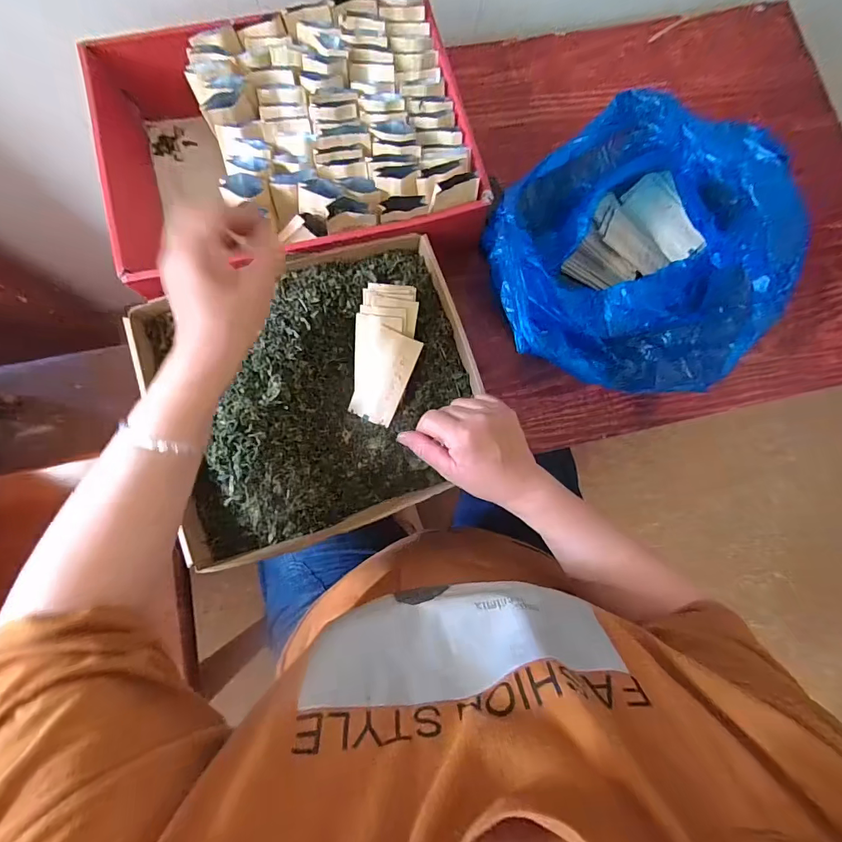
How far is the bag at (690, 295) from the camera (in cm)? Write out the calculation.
Edges: (482, 239), (810, 239)
True span: about 38.4 cm
Span in pixels = 810 - 482 = 328 px
Focal length: about 420 px
Depth = focal length * true span / span in pixels = 420 * 38.4 / 328 = 49.2 cm
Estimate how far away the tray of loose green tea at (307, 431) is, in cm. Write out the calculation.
Edges: (141, 393), (453, 298)
True span: about 36.1 cm
Span in pixels = sqrt((453 - 141)^2 + (393 - 298)^2) = 326 px
Depth = focal length * true span / span in pixels = 420 * 36.1 / 326 = 46.5 cm
